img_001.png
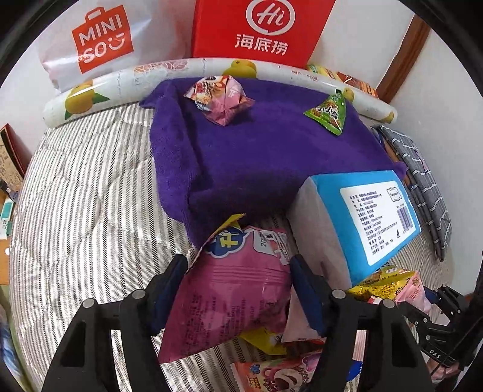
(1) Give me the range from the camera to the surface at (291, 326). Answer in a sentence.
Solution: Measured from the camera, the surface at (291, 326) is 9.4 cm away.
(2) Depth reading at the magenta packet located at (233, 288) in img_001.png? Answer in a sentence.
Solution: The z-distance from the camera to the magenta packet located at (233, 288) in img_001.png is 9.0 cm.
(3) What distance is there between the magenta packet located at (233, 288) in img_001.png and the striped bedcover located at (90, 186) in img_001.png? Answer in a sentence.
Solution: The Euclidean distance from the magenta packet located at (233, 288) in img_001.png to the striped bedcover located at (90, 186) in img_001.png measures 17.8 cm.
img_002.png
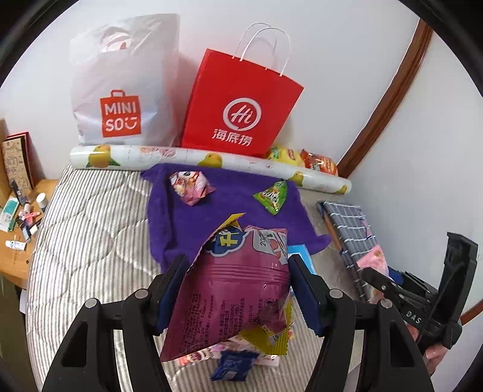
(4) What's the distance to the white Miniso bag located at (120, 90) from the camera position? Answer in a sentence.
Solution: The distance from the camera to the white Miniso bag located at (120, 90) is 22.9 cm.
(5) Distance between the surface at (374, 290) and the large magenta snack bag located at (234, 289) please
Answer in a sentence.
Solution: The vector from the surface at (374, 290) to the large magenta snack bag located at (234, 289) has a length of 21.0 cm.
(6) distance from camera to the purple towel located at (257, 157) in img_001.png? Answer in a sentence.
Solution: The camera depth at the purple towel located at (257, 157) in img_001.png is 19.9 cm.
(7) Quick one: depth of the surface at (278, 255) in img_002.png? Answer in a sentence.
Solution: The surface at (278, 255) in img_002.png lies at roughly 10.2 cm from the camera.
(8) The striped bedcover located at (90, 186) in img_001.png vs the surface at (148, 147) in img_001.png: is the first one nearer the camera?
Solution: yes
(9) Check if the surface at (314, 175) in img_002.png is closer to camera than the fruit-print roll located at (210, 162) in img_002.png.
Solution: no
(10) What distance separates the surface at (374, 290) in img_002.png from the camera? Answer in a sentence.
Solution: The distance from the camera to the surface at (374, 290) in img_002.png is 17.6 cm.
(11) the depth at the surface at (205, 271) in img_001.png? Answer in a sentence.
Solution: The camera sees the surface at (205, 271) in img_001.png at a depth of 9.8 cm.
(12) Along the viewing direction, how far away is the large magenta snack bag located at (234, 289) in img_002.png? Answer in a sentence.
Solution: From the lens, the large magenta snack bag located at (234, 289) in img_002.png is about 8.5 cm away.
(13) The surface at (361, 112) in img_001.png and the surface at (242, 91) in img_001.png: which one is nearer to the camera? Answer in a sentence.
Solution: The nearer to the camera, of the surface at (361, 112) in img_001.png and the surface at (242, 91) in img_001.png, is the surface at (242, 91) in img_001.png.
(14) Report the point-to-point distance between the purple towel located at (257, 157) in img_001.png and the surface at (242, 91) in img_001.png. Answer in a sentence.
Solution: A string stretched from the purple towel located at (257, 157) in img_001.png to the surface at (242, 91) in img_001.png would measure 8.6 cm.
